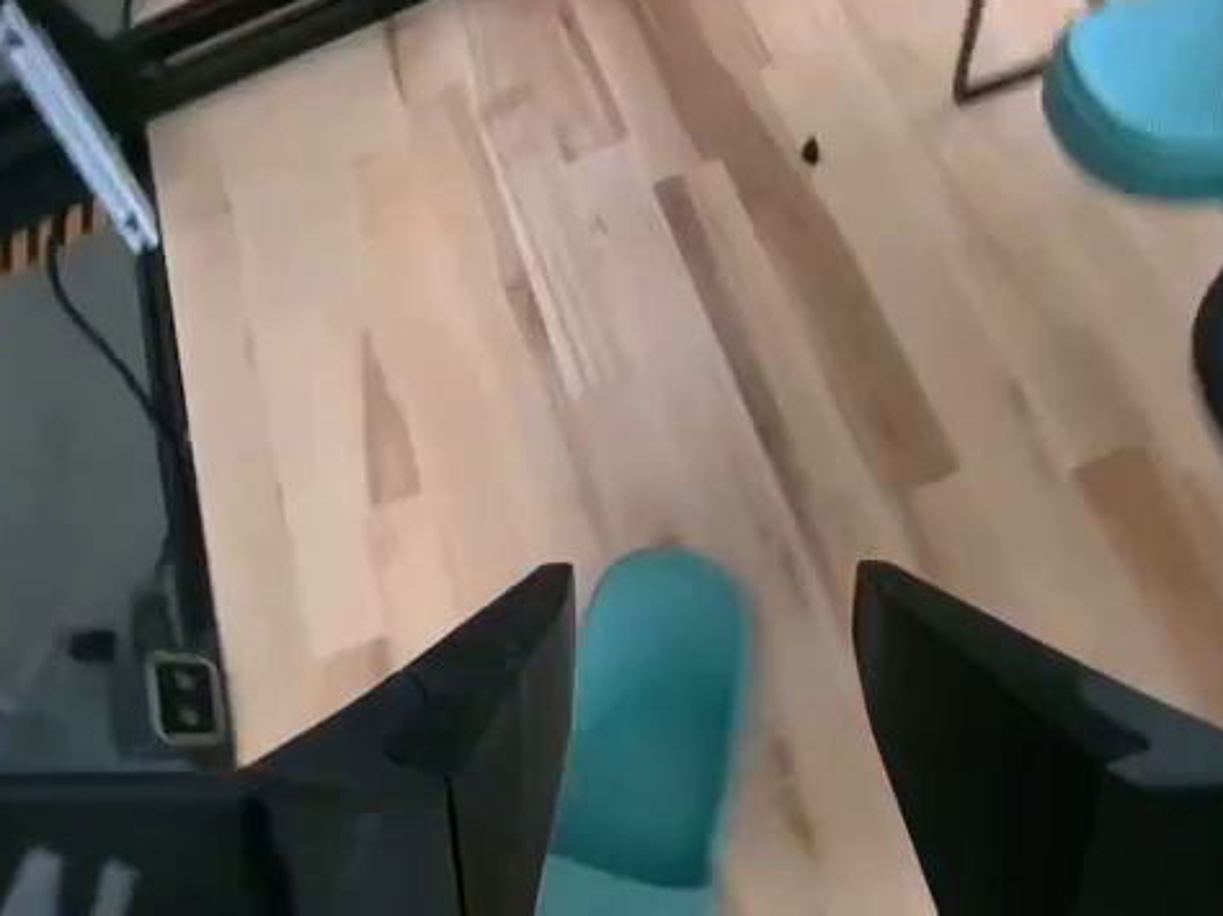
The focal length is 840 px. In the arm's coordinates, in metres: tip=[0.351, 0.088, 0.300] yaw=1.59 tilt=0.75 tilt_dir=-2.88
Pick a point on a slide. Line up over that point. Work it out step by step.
Slide: at (656, 716)
Spot straight below the gripper: (812, 720)
Offset right in the picture: about -0.068 m
Offset up in the picture: about 0.001 m
Picture right, in the arm's axes = (cos(yaw), sin(yaw)) = (cos(1.59), sin(1.59)) = (-0.019, 1.000)
Picture up, in the arm's axes = (-sin(yaw), cos(yaw)) = (-1.000, -0.019)
Move = offset right * picture right + offset up * picture up = -0.068 * (-0.019, 1.000) + 0.001 * (-1.000, -0.019) = (0.000, -0.068) m
Target = tip + move = (0.351, 0.088) + (0.000, -0.068) = (0.351, 0.020) m
Distance to move = sqrt(0.000^2 + (-0.068)^2) = 0.068 m
Lined up to begin with (within 0.02 m)? 0.068 >= 0.02, so no
